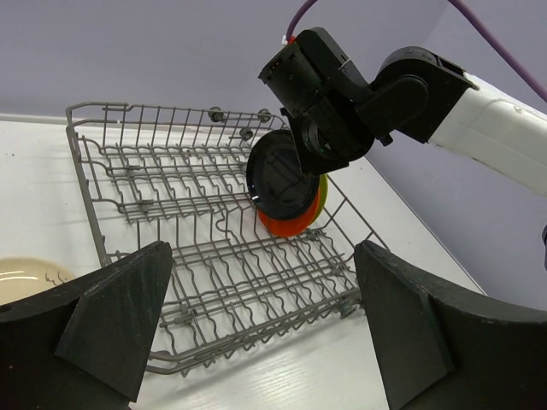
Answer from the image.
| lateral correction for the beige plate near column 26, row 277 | left |
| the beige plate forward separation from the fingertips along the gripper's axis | 11 cm |
